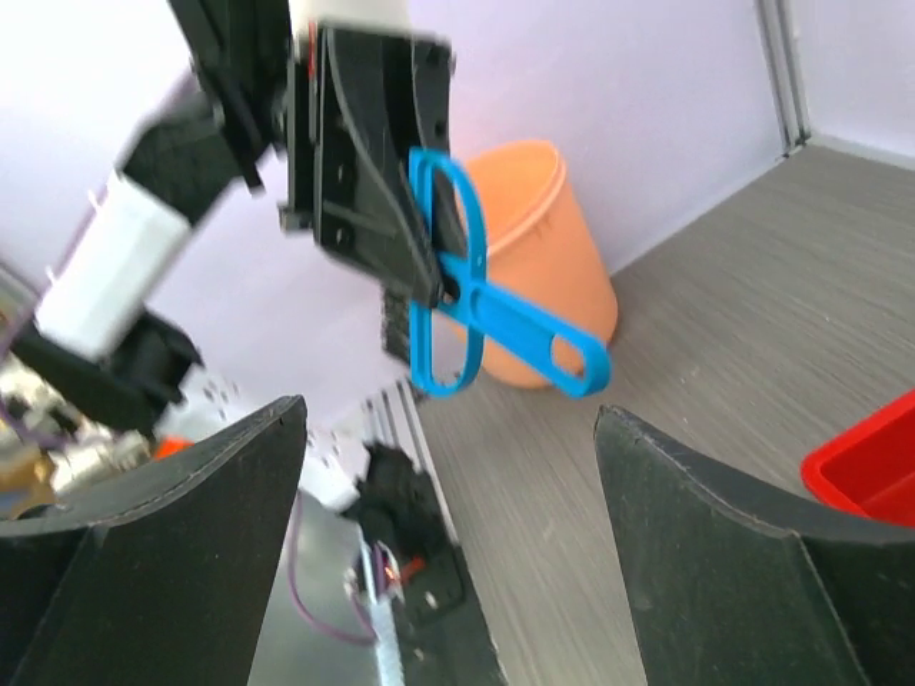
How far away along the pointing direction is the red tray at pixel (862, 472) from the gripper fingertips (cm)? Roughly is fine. The red tray at pixel (862, 472): 12 cm.
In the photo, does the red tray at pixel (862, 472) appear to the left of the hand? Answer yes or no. no
